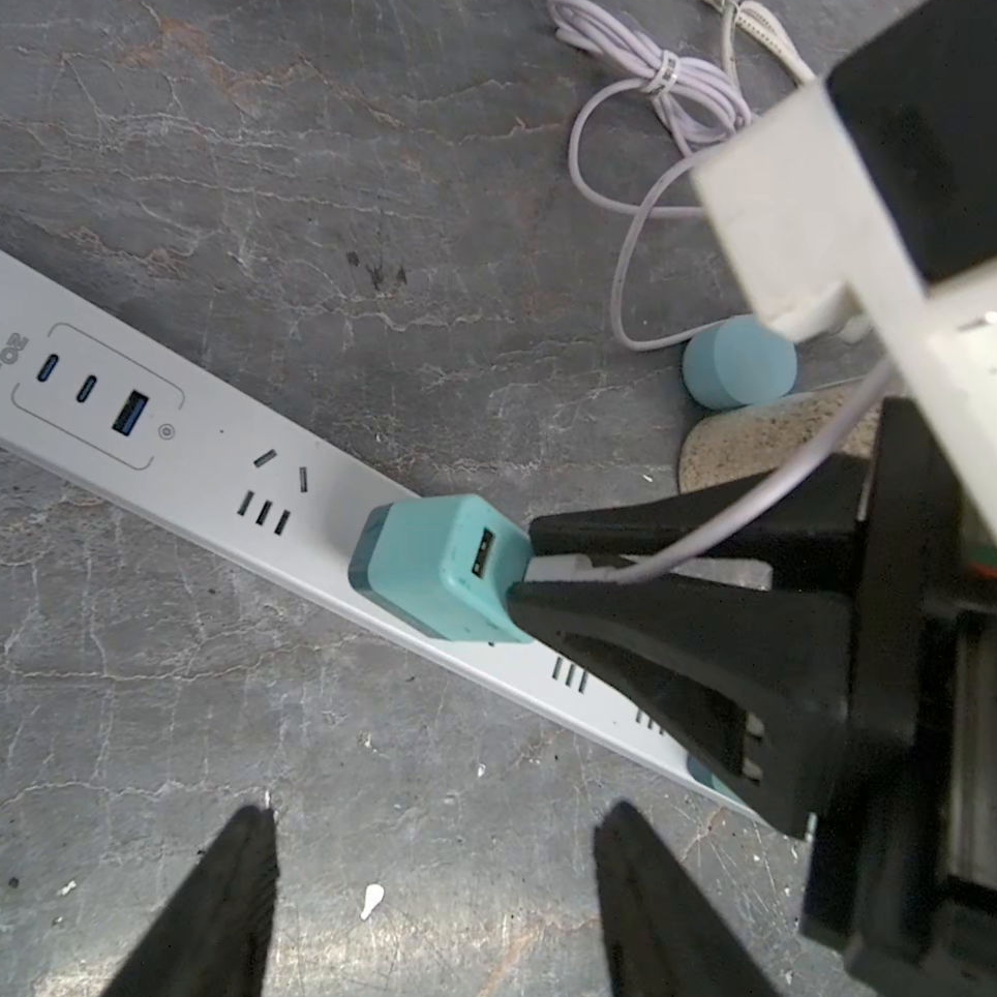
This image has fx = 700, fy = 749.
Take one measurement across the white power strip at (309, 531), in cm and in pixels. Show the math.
True span ≈ 4.4 cm
Opposite edges: (279, 583), (353, 457)
Apparent span = √((353 − 279)² + (583 − 457)²) = 146 px
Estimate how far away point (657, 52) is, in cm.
33.4
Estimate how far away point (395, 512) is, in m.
0.199
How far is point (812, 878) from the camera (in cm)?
13.8
